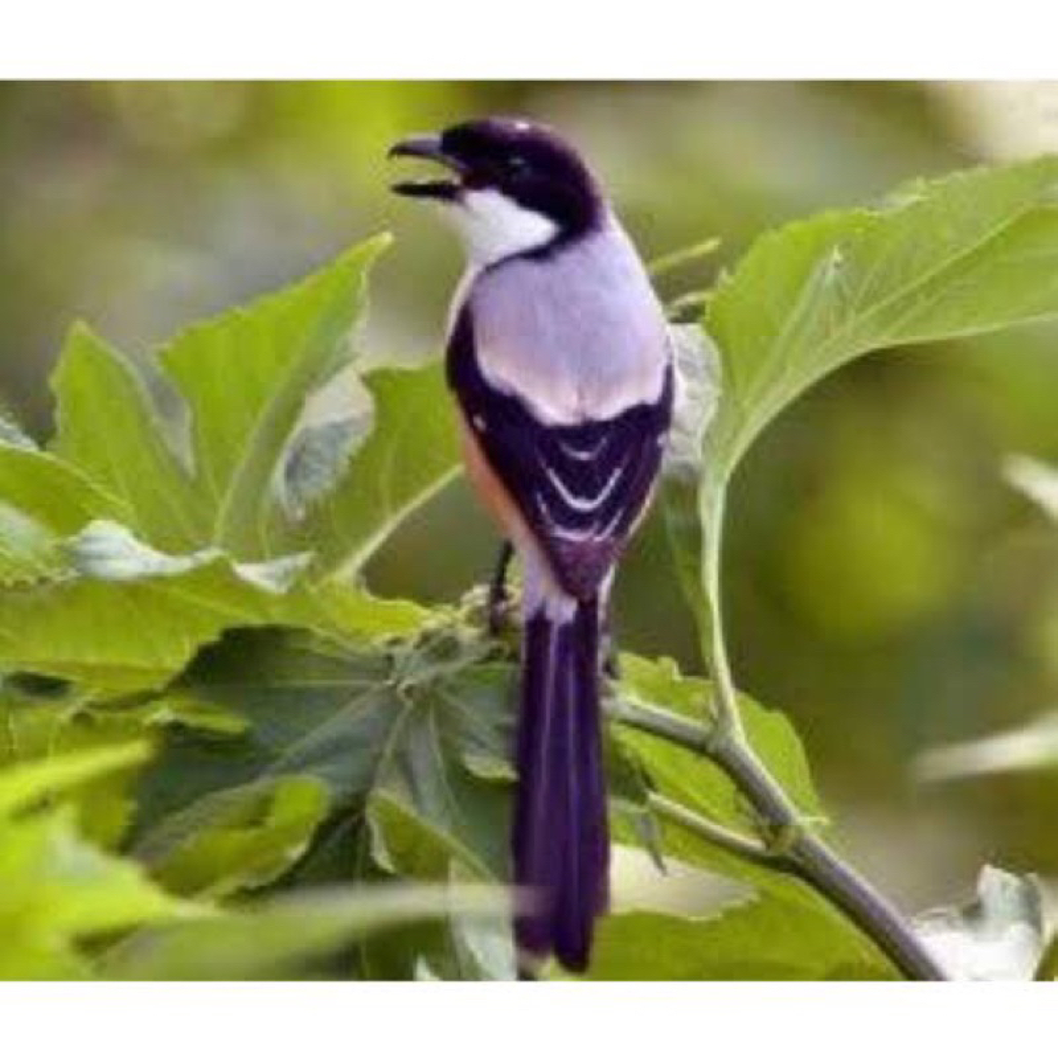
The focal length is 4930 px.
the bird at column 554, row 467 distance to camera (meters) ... 1.3
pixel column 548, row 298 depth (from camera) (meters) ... 1.4
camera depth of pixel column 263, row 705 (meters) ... 1.2
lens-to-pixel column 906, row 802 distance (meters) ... 1.8
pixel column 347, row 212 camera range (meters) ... 1.7
